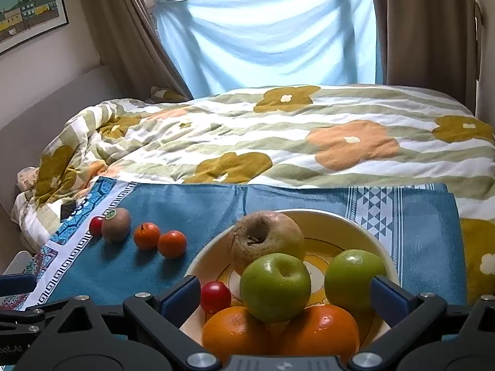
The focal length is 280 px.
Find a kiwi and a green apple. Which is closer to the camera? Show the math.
Kiwi: pixel (116, 220), depth ≈ 36.6 cm
Green apple: pixel (276, 282), depth ≈ 19.2 cm
Depths: 19.2 < 36.6
Closer to the camera: green apple
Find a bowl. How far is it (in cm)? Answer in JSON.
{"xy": [328, 233], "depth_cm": 30.0}
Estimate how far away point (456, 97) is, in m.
1.145
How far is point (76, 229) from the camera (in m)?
0.423
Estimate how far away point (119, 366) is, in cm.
4.8
